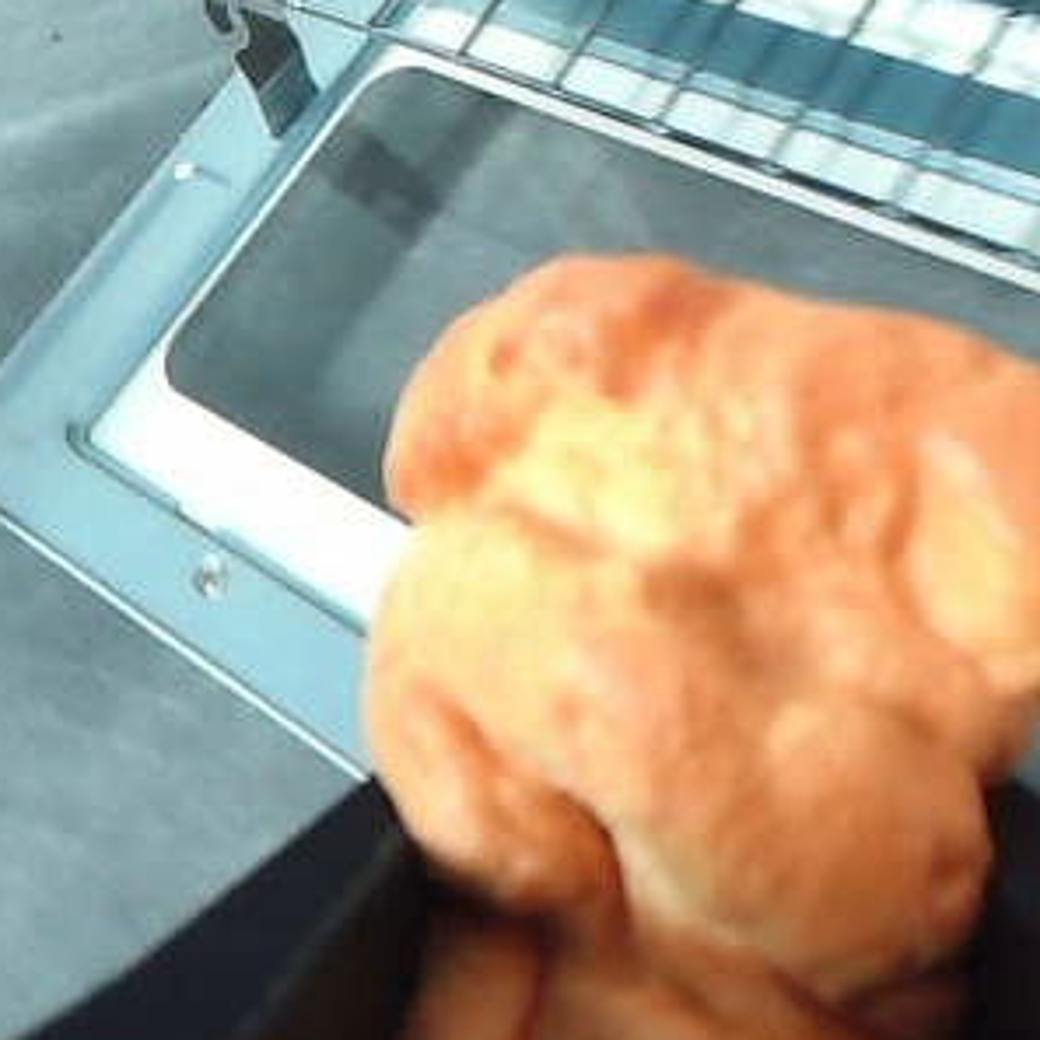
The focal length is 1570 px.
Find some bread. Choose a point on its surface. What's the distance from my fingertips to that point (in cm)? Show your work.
Where the fingertips would meet: at (691, 787), depth ≈ 12.3 cm
Bread: at (765, 562), depth ≈ 9.6 cm
Ahead = object depth − fingertip depth = 9.6 − 12.3 = -2.7 cm
Right of the fingertips ≈ 0.4 cm
Down from the fingertips ≈ -2.0 cm
Distance = √(ahead² + right² + down²) = √((-2.7)² + 0.4² + (-2.0)²) = 3.4 cm
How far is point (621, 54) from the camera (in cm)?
34.6
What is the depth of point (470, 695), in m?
0.094
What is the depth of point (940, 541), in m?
0.097
